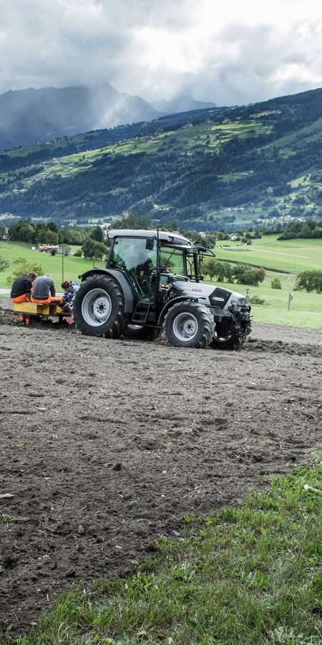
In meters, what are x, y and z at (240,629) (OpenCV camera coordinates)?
(0.40, 1.55, 2.70)

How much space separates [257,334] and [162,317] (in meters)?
5.38

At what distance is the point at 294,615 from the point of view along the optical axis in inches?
112

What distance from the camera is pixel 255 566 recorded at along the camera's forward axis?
10.8 ft

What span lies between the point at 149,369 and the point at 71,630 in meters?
6.85

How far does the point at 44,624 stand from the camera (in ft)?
8.79

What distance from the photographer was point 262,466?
5.02 metres

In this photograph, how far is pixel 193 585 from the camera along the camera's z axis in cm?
302

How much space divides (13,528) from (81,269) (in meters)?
65.0

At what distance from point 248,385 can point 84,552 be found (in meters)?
5.52

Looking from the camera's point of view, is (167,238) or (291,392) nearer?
(291,392)

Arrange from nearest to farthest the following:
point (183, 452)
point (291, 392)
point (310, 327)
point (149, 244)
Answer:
point (183, 452)
point (291, 392)
point (149, 244)
point (310, 327)

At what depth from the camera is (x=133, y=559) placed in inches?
131

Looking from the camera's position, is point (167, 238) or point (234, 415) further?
point (167, 238)

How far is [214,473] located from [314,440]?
171cm

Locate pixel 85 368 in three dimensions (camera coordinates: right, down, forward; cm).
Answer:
(-129, 79, 916)

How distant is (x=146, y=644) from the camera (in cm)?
260

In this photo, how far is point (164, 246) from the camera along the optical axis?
509 inches

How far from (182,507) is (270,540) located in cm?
75

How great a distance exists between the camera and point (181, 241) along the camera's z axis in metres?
13.3

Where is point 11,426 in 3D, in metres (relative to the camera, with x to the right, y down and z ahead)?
(-1.61, 1.11, 5.73)

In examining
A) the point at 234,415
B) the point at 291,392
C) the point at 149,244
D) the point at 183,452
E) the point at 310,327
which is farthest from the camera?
the point at 310,327
